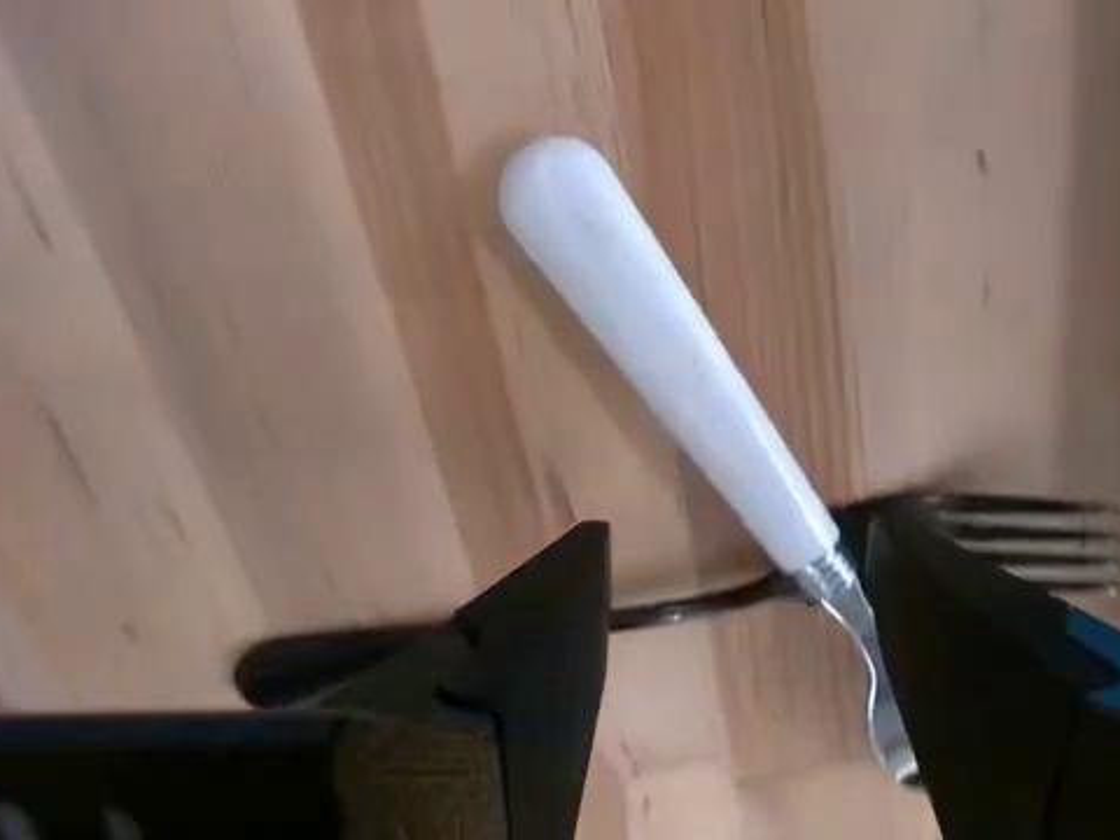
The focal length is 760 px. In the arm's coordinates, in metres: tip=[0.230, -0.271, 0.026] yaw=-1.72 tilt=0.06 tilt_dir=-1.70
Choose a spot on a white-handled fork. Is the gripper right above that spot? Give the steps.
White-handled fork: at (668, 351)
Spot straight below the gripper: (720, 462)
Offset right in the picture ≈ -0.009 m
Offset up in the picture ≈ 0.021 m
Picture right, in the arm's axes = (cos(yaw), sin(yaw)) = (cos(-1.72), sin(-1.72)) = (-0.149, -0.989)
Picture up, in the arm's axes = (-sin(yaw), cos(yaw)) = (0.989, -0.149)
Move = offset right × picture right + offset up × picture up = -0.009 × (-0.149, -0.989) + 0.021 × (0.989, -0.149) = (0.022, 0.006) m
Target = tip + move = (0.230, -0.271) + (0.022, 0.006) = (0.252, -0.265) m
Length of the move = √(0.022² + 0.006²) = 0.023 m
Lined up (within 0.02 m)? 0.023 ≥ 0.02, so no
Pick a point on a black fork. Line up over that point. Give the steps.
Black fork: at (703, 610)
Spot straight below the gripper: (720, 462)
Offset right in the picture ≈ -0.002 m
Offset up in the picture ≈ -0.036 m
Picture right, in the arm's axes = (cos(yaw), sin(yaw)) = (cos(-1.72), sin(-1.72)) = (-0.149, -0.989)
Picture up, in the arm's axes = (-sin(yaw), cos(yaw)) = (0.989, -0.149)
Move = offset right × picture right + offset up × picture up = -0.002 × (-0.149, -0.989) + (-0.036) × (0.989, -0.149) = (-0.035, 0.007) m
Target = tip + move = (0.230, -0.271) + (-0.035, 0.007) = (0.195, -0.264) m
Length of the move = √((-0.035)² + 0.007²) = 0.036 m
Already lined up (within 0.02 m)? 0.036 ≥ 0.02, so no
